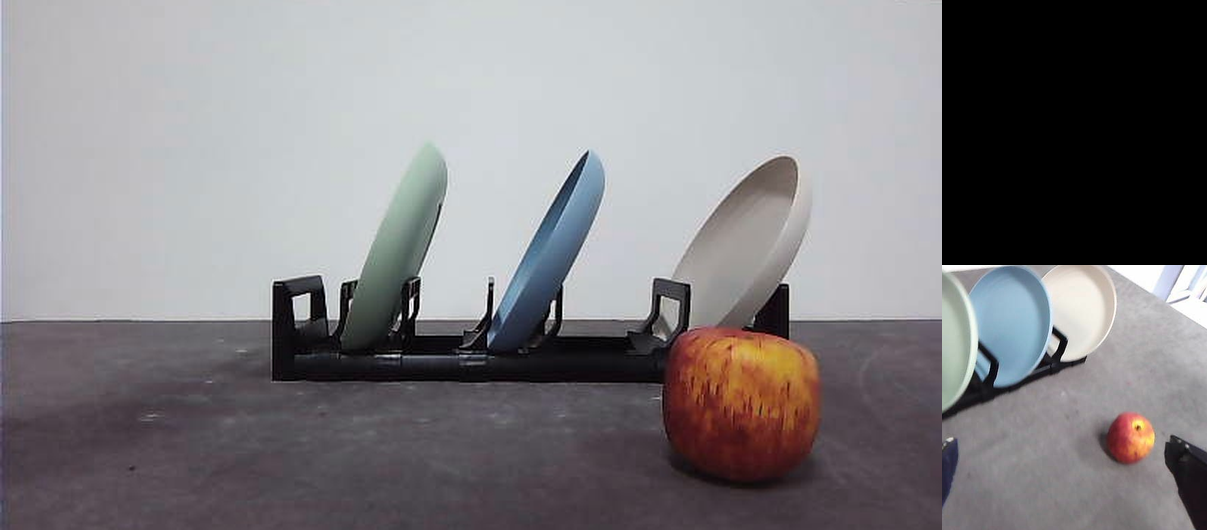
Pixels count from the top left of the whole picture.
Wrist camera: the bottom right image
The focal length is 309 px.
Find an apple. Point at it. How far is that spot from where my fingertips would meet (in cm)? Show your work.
Where the fingertips would meet: pixel (1063, 447), depth ≈ 13.3 cm
Apple: pixel (1130, 437), depth ≈ 46.5 cm
Forward = object depth - fingertip depth = 46.5 - 13.3 = 33.2 cm
Right of the fingertips ≈ 10.1 cm
Down from the fingertips ≈ 5.3 cm
Total distance = sqrt(forward^2 + right^2 + down^2) = sqrt(33.2^2 + 10.1^2 + 5.3^2) = 35.1 cm
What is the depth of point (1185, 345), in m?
0.83
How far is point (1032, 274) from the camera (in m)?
0.49
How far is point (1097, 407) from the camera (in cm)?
57.5
